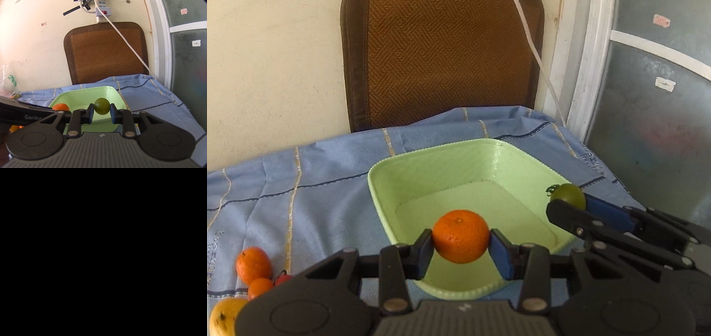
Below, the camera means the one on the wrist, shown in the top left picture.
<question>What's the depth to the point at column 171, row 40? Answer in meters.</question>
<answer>The camera is 0.293 m from the point at column 171, row 40.</answer>
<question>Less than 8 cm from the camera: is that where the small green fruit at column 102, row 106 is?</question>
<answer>No.</answer>
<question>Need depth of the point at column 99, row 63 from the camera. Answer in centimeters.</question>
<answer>About 43.4 cm from the camera.</answer>
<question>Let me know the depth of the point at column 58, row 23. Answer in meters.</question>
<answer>I'd estimate 0.387 m.</answer>
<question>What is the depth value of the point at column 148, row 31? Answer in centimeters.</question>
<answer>That's 40.3 cm.</answer>
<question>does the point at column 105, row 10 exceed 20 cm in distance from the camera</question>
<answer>Yes.</answer>
